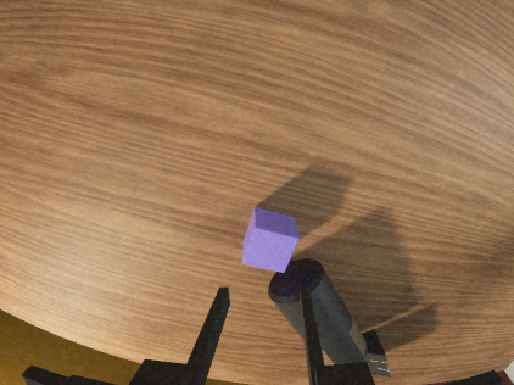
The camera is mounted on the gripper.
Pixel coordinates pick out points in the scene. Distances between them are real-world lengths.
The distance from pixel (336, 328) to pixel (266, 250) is 101 millimeters.
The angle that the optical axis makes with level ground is 68°.
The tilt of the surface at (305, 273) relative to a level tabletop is 90°.
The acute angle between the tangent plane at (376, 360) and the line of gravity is 54°.
